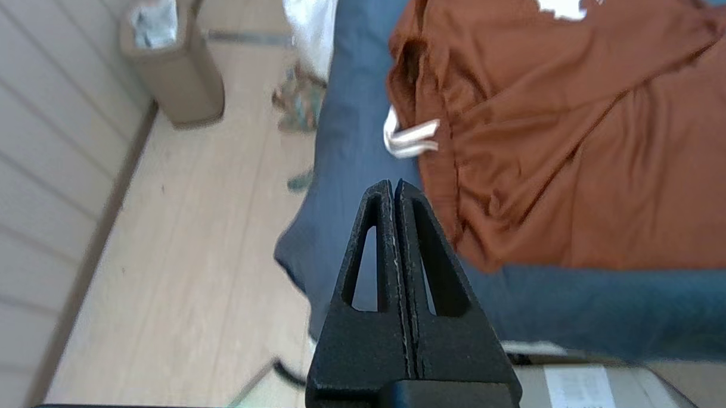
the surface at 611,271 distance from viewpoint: 15.4 in
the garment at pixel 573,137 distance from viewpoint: 16.5 in
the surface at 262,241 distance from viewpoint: 41.2 in
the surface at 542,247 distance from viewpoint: 14.4 in
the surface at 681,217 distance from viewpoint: 15.7 in
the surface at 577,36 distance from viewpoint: 19.2 in
